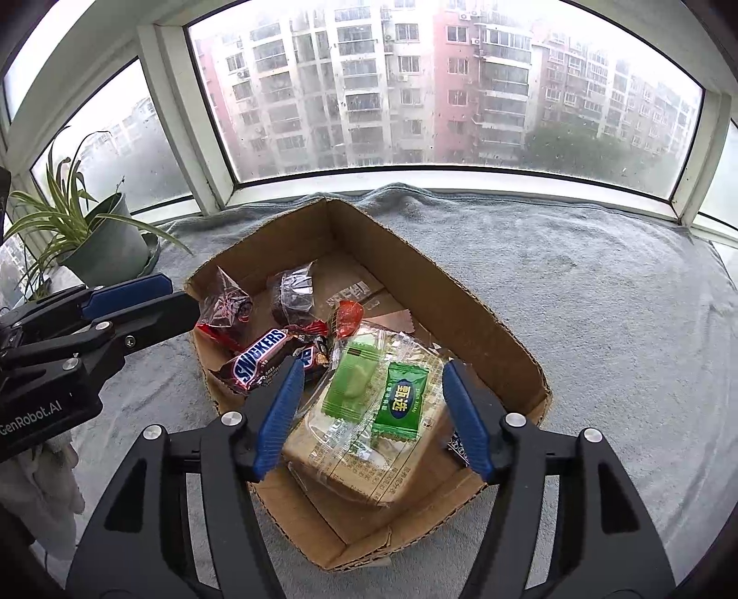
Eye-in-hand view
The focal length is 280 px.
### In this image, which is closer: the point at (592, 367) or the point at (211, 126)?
point at (592, 367)

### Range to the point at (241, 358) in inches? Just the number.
6.7

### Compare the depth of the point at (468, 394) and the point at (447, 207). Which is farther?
point at (447, 207)

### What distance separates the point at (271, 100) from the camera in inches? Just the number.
11.5

